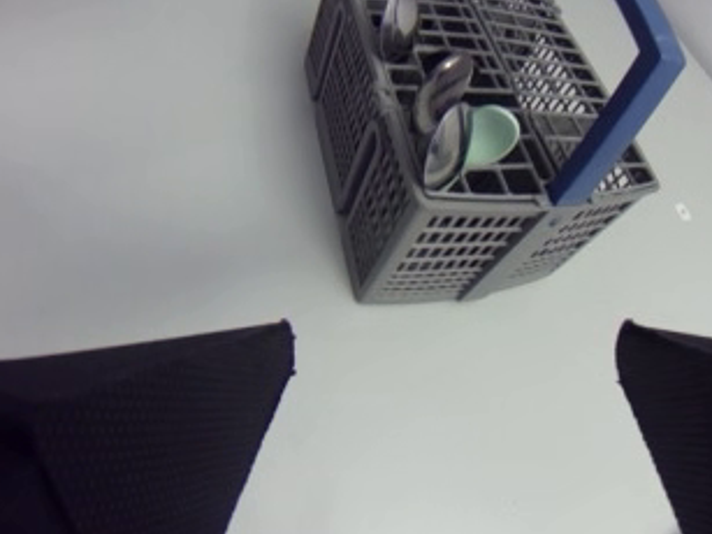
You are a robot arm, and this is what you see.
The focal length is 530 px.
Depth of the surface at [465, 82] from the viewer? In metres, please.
Its depth is about 0.204 metres.

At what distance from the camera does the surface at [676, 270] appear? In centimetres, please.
Around 39.0 centimetres.

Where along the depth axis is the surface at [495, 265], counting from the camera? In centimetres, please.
About 27.5 centimetres.

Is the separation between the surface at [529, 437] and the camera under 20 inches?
Yes.

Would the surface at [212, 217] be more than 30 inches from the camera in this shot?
No.

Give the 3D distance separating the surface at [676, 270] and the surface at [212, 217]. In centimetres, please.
roughly 36.8 centimetres

